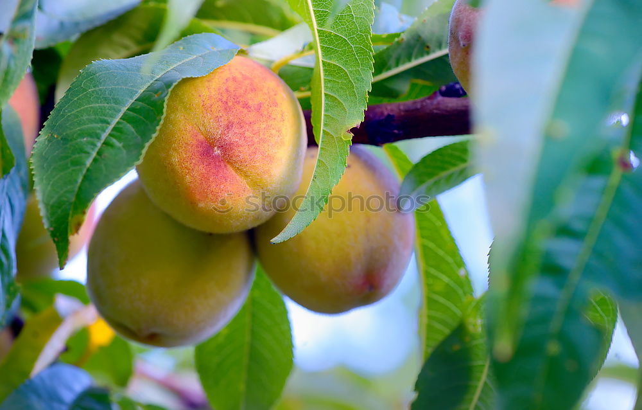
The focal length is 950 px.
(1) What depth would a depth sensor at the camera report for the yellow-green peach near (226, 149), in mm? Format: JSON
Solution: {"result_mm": 345}
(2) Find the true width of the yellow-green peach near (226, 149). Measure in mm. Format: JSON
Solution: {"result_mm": 64}
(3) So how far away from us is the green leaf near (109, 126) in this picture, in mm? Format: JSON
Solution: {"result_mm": 328}
